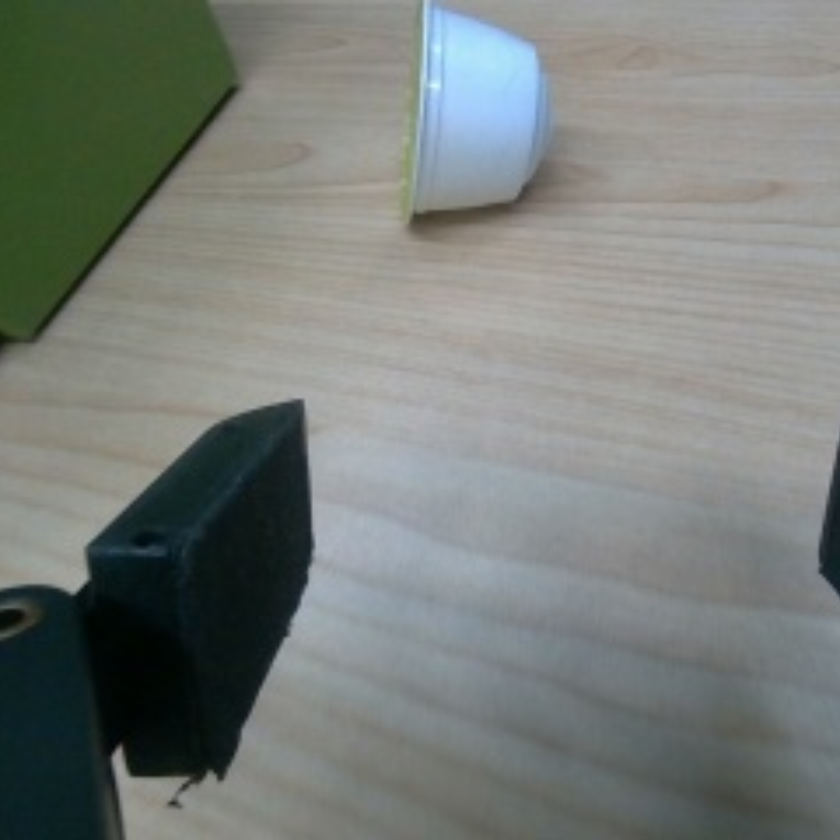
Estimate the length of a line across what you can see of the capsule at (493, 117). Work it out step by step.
Physical size ≈ 3.3 cm
Opposite edges: (413, 109), (549, 124)
Apparent size = √((549 - 413)² + (124 - 109)²) = 137 px
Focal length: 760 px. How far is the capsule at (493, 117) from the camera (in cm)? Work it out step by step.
Depth = focal length × physical size / apparent size = 760 × 3.3 / 137 = 18.3 cm
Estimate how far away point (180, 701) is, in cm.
6.7
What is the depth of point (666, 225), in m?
0.188
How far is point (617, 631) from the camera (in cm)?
12.9
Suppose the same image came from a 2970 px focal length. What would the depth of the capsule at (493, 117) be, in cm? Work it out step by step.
Depth = focal length × physical size / apparent size = 2970 × 3.3 / 137 = 71.5 cm
